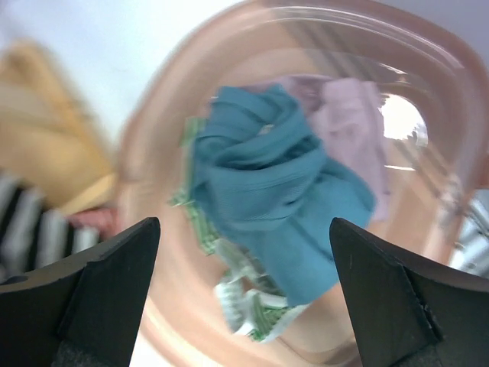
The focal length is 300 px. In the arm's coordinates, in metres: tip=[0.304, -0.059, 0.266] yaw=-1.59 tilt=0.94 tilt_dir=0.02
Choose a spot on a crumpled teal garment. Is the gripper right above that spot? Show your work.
Crumpled teal garment: pixel (267, 191)
Spot straight below the gripper: (254, 217)
Offset right in the image ≈ 0.014 m
Offset up in the image ≈ 0.024 m
Image right, in the arm's axes = (cos(yaw), sin(yaw)) = (cos(-1.59), sin(-1.59)) = (-0.019, -1.000)
Image up, in the arm's axes = (-sin(yaw), cos(yaw)) = (1.000, -0.019)
Move = offset right × image right + offset up × image up = 0.014 × (-0.019, -1.000) + 0.024 × (1.000, -0.019) = (0.024, -0.014) m
Goal = tip + move = (0.304, -0.059) + (0.024, -0.014) = (0.328, -0.073) m
Distance to move = √(0.024² + (-0.014)²) = 0.028 m
Lined up (within 0.02 m)? 0.028 ≥ 0.02, so no
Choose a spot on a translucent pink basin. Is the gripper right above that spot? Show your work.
Translucent pink basin: pixel (367, 30)
Spot straight below the gripper: (254, 217)
Offset right in the image ≈ 0.124 m
Offset up in the image ≈ 0.200 m
Image right, in the arm's axes = (cos(yaw), sin(yaw)) = (cos(-1.59), sin(-1.59)) = (-0.019, -1.000)
Image up, in the arm's axes = (-sin(yaw), cos(yaw)) = (1.000, -0.019)
Move = offset right × image right + offset up × image up = 0.124 × (-0.019, -1.000) + 0.200 × (1.000, -0.019) = (0.198, -0.128) m
Goal = tip + move = (0.304, -0.059) + (0.198, -0.128) = (0.502, -0.187) m
Distance to move = √(0.198² + (-0.128)²) = 0.236 m
Lined up (within 0.02 m)? 0.236 ≥ 0.02, so no
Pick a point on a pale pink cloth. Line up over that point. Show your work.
Pale pink cloth: pixel (348, 122)
Spot straight below the gripper: (254, 217)
Offset right in the image ≈ 0.106 m
Offset up in the image ≈ 0.104 m
Image right, in the arm's axes = (cos(yaw), sin(yaw)) = (cos(-1.59), sin(-1.59)) = (-0.019, -1.000)
Image up, in the arm's axes = (-sin(yaw), cos(yaw)) = (1.000, -0.019)
Move = offset right × image right + offset up × image up = 0.106 × (-0.019, -1.000) + 0.104 × (1.000, -0.019) = (0.102, -0.108) m
Goal = tip + move = (0.304, -0.059) + (0.102, -0.108) = (0.406, -0.167) m
Distance to move = √(0.102² + (-0.108)²) = 0.149 m
Already lined up (within 0.02 m)? 0.149 ≥ 0.02, so no
